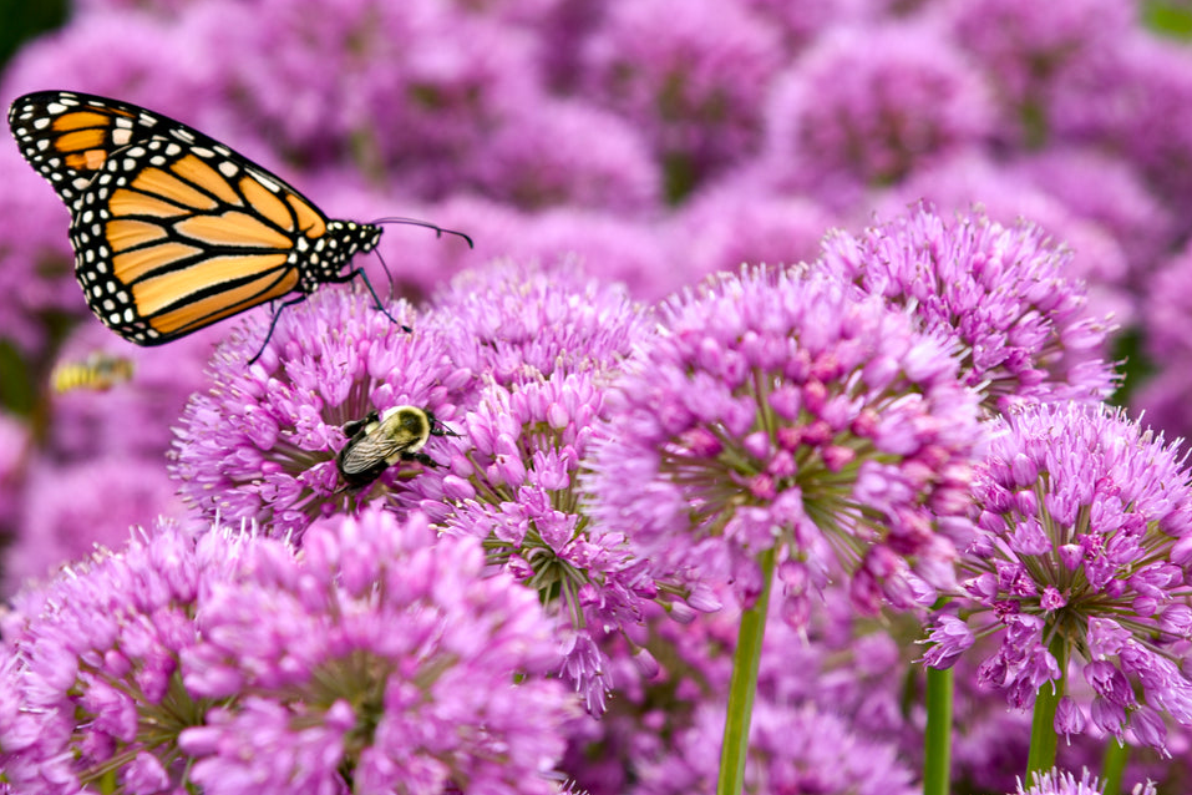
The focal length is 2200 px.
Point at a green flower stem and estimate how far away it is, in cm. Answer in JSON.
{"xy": [1046, 722], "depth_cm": 31.8}
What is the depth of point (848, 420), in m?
0.282
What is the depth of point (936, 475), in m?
0.281
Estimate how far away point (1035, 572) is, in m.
0.312
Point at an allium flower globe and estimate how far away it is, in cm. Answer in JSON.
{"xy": [789, 442], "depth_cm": 28.2}
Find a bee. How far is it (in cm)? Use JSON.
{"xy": [385, 444], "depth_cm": 31.7}
